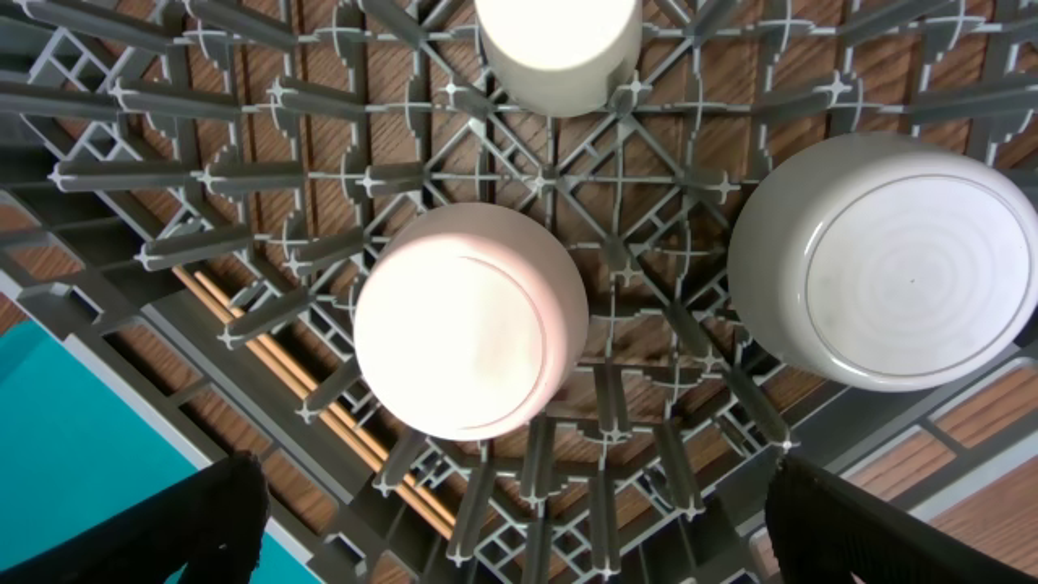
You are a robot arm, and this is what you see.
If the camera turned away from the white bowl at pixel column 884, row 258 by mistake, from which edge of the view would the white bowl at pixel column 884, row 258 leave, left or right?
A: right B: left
A

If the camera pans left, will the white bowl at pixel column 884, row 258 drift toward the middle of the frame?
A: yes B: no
B

